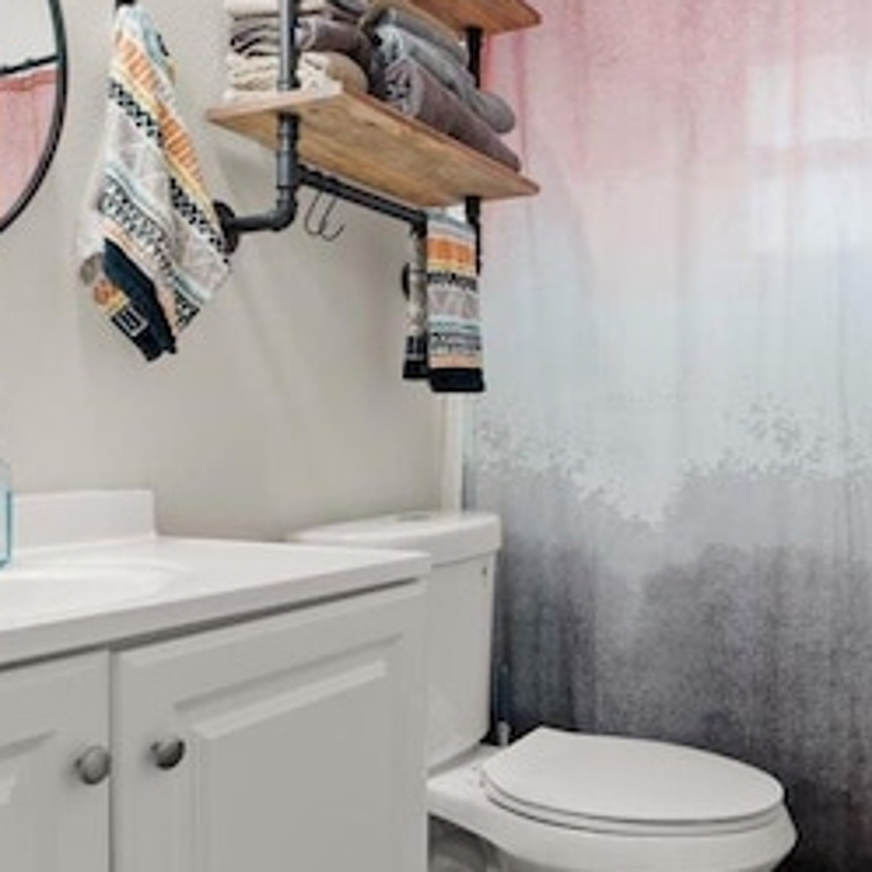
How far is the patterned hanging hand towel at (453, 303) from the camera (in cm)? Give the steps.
Opposite edges: (445, 213), (455, 394)
Physical size ≈ 32.5 cm
Size in pixels = √((455 − 445)² + (394 − 213)²) = 181 px
Focal length ≈ 1000 px
Depth = focal length × physical size ÷ size in pixels = 1000 × 32.5 ÷ 181 = 179.6 cm
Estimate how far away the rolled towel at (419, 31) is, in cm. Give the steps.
Opposite edges: (375, 14), (469, 57)
Physical size ≈ 16.9 cm
Size in pixels = √((469 − 375)² + (57 − 14)²) = 103 px
Depth = focal length × physical size ÷ size in pixels = 1000 × 16.9 ÷ 103 = 164.1 cm
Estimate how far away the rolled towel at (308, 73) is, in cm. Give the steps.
Opposite edges: (225, 75), (365, 76)
Physical size ≈ 20.8 cm
Size in pixels = √((365 − 225)² + (76 − 75)²) = 140 px
Depth = focal length × physical size ÷ size in pixels = 1000 × 20.8 ÷ 140 = 148.6 cm
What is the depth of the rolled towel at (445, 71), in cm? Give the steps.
Opposite edges: (377, 53), (512, 111)
Physical size ≈ 24.3 cm
Size in pixels = √((512 − 377)² + (111 − 53)²) = 147 px
Depth = focal length × physical size ÷ size in pixels = 1000 × 24.3 ÷ 147 = 165.3 cm
